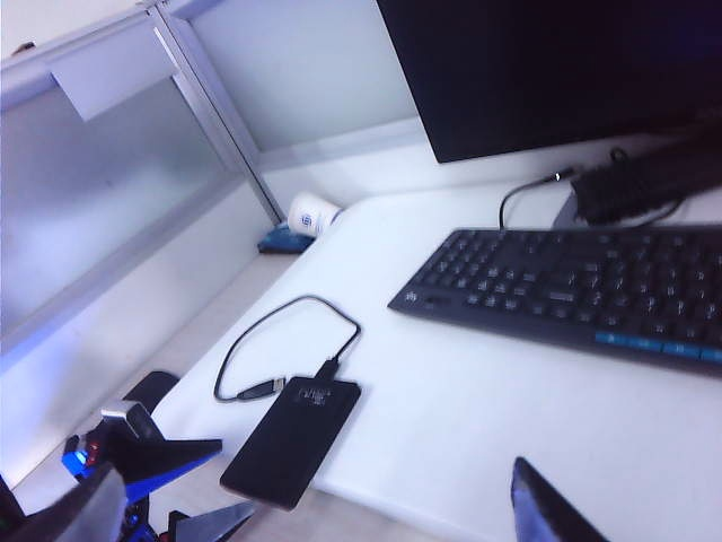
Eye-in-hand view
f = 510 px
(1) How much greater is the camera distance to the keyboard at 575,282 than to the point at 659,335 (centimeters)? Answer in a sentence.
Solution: The keyboard at 575,282 sits 7.6 cm further back.
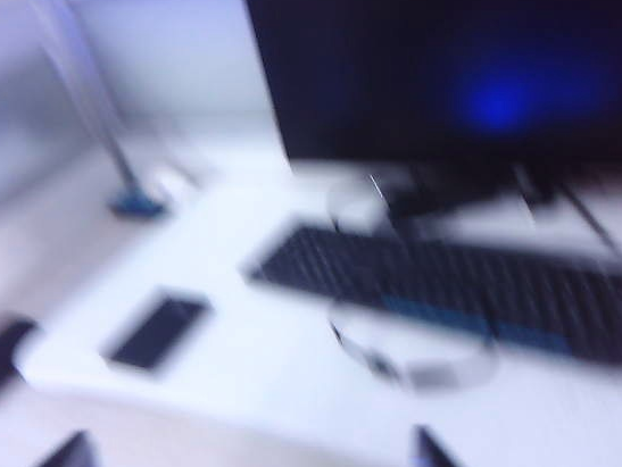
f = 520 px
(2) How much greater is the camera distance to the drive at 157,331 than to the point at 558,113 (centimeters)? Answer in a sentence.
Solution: The drive at 157,331 sits 8.9 cm further back.
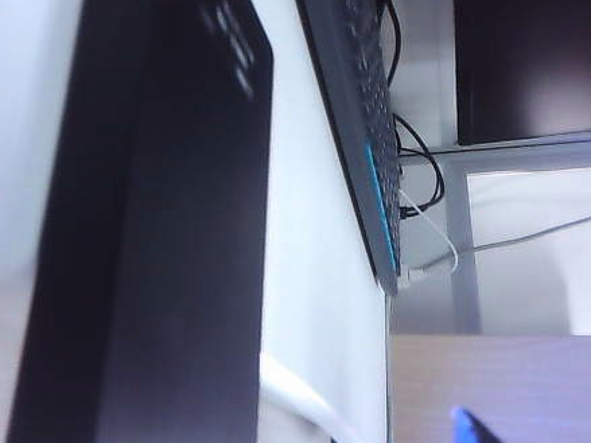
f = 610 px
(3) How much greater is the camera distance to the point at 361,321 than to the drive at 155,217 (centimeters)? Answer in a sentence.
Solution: The point at 361,321 sits 34.7 cm further back.
